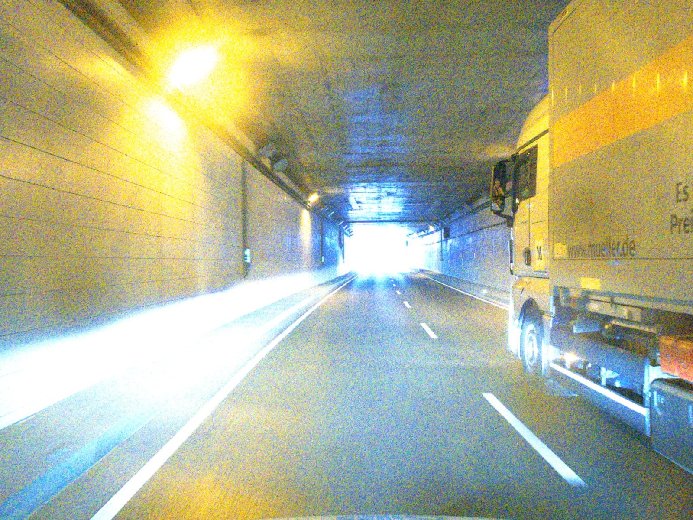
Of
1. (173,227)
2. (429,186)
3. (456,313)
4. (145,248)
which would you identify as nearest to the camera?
(145,248)

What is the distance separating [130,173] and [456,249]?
42.0m

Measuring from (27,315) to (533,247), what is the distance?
557 centimetres

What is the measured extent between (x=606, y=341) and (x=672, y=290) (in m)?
1.66

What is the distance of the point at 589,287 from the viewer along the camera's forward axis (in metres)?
6.47

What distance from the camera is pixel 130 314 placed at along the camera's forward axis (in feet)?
27.7

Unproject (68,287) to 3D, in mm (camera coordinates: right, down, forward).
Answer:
(-2627, 251, 6649)

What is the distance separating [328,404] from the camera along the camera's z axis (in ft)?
24.7

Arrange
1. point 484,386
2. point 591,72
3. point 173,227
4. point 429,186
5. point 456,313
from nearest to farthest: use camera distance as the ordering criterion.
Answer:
point 591,72 < point 484,386 < point 173,227 < point 456,313 < point 429,186

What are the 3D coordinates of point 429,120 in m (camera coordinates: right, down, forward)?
(2.00, -3.20, 16.83)

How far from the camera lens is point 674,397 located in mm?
4930

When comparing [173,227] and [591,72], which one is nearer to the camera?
[591,72]

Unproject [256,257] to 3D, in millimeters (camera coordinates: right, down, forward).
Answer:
(-2390, -56, 18554)

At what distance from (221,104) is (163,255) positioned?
4823 millimetres

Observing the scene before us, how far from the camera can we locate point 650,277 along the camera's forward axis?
5.20 metres

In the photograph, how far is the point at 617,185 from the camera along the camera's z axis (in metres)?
5.76

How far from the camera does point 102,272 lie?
296 inches

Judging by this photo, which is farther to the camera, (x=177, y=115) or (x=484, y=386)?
(x=177, y=115)

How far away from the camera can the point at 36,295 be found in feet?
19.6

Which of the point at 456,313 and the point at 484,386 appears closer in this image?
the point at 484,386

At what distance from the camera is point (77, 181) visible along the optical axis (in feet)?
22.6

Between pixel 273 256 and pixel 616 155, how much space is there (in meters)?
16.8

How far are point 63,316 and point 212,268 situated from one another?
673 centimetres
